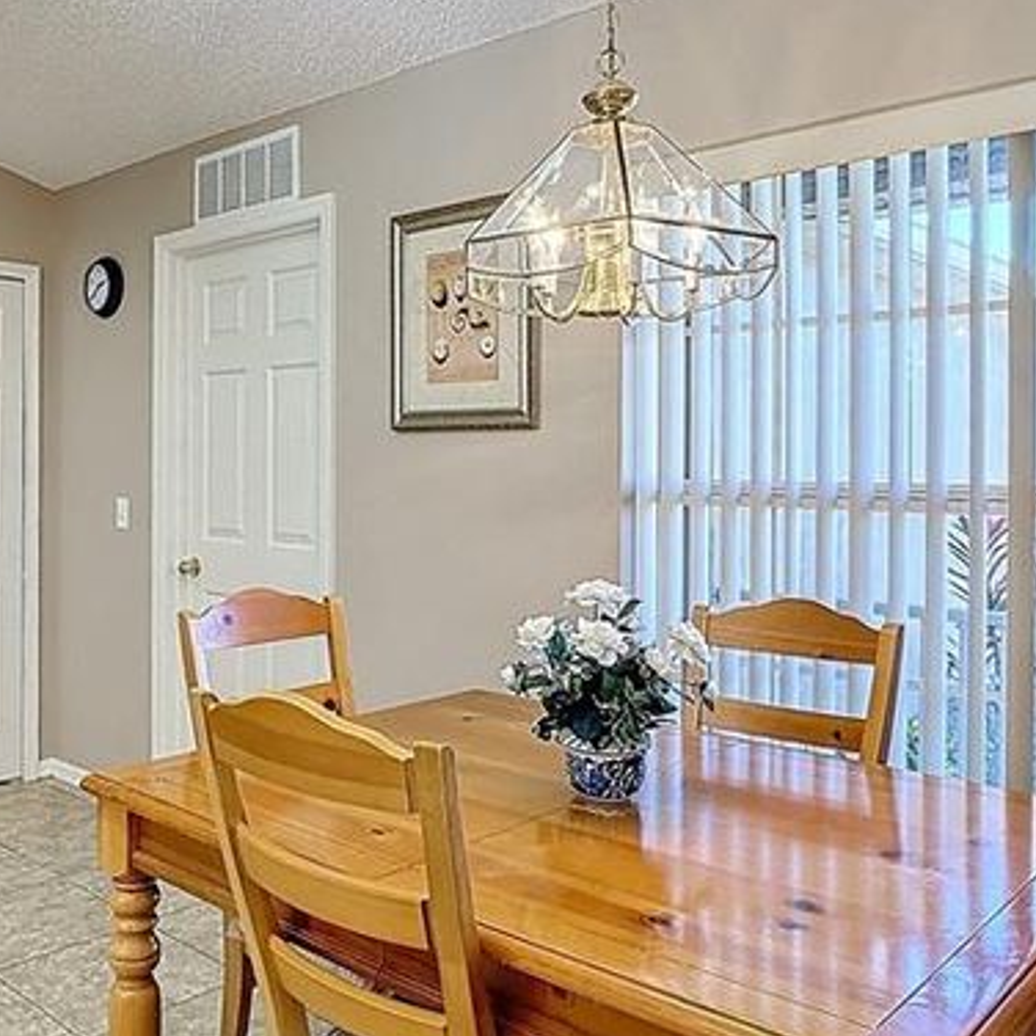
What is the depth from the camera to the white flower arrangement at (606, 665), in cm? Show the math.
Edge pixels: (558, 745), (680, 623)
True size across the view ~ 26.2 cm
Size in pixels = sqrt((680 - 558)**2 + (745 - 623)**2) = 173 px
Focal length ~ 1120 px
Depth = focal length * true size / size in pixels = 1120 * 26.2 / 173 = 169.6 cm
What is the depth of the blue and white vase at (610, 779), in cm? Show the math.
Edge pixels: (564, 767), (645, 767)
True size across the view ~ 12.5 cm
Size in pixels = 645 - 564 = 81 px
Depth = focal length * true size / size in pixels = 1120 * 12.5 / 81 = 172.8 cm
